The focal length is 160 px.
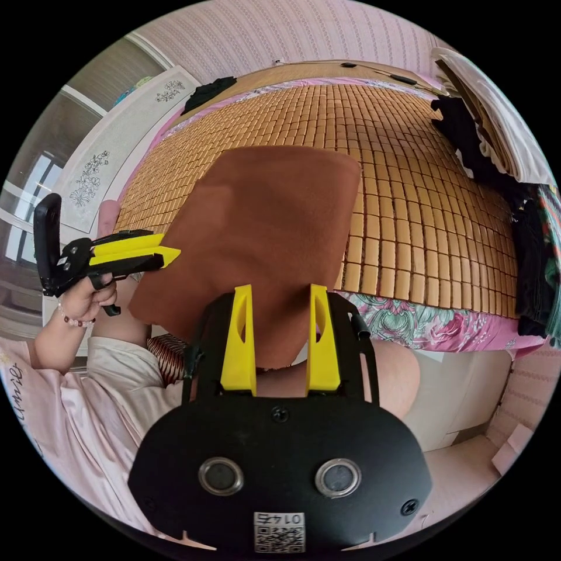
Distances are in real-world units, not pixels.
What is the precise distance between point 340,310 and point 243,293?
6.2 centimetres

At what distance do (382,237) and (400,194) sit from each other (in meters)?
0.103

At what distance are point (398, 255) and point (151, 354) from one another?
0.559 m

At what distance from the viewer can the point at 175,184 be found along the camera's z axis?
423mm

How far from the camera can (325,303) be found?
98mm

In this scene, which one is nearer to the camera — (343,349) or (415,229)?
(343,349)

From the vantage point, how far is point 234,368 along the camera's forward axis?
64 millimetres

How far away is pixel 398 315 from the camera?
8.11 inches

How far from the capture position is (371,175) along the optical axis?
240 millimetres

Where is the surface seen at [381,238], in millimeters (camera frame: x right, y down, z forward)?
(158, -77, 224)

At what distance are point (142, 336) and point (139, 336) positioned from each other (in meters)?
0.011

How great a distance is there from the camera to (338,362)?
2.60 inches

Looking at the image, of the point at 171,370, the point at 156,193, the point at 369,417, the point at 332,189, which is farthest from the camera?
the point at 156,193

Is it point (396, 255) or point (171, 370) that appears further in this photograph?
point (171, 370)

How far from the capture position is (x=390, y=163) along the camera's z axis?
0.758 ft

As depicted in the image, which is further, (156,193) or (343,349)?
(156,193)

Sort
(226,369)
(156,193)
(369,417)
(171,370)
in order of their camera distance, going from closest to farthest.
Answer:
(369,417), (226,369), (171,370), (156,193)

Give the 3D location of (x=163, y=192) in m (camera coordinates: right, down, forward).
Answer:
(-0.430, -0.343, 0.441)

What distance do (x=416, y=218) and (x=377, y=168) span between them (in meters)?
0.127

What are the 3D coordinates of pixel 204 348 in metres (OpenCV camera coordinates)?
(-0.038, 0.030, 0.071)

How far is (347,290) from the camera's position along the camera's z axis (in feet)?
0.751

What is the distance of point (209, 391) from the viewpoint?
0.054 metres

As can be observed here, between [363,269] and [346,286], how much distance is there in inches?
1.50
